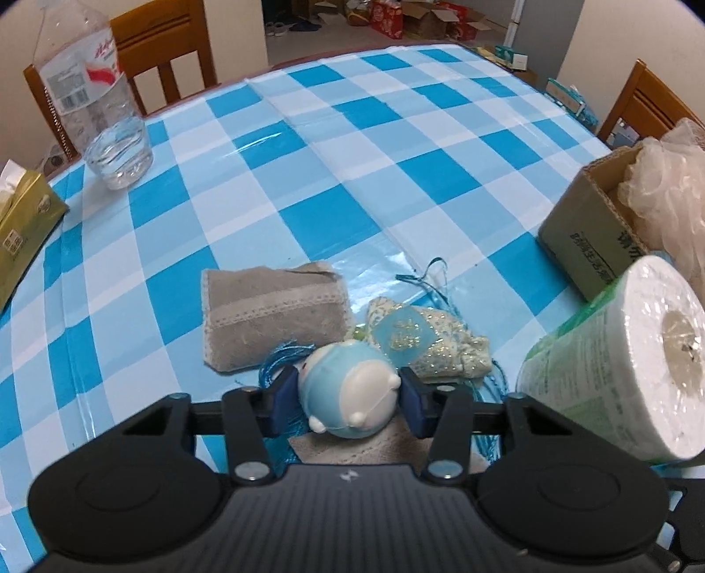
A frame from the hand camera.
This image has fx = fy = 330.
the pale blue round plush toy span across	0.04 meters
estimated 3D distance, the pale blue round plush toy located at (348, 382) to the paper roll located at (620, 369)	0.11 meters
